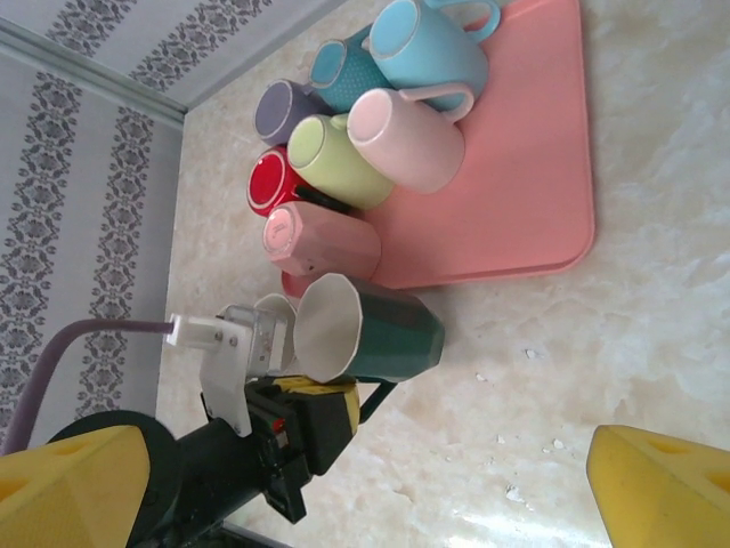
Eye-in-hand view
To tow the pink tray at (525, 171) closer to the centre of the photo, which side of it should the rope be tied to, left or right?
left
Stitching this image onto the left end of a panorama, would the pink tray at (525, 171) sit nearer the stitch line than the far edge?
yes
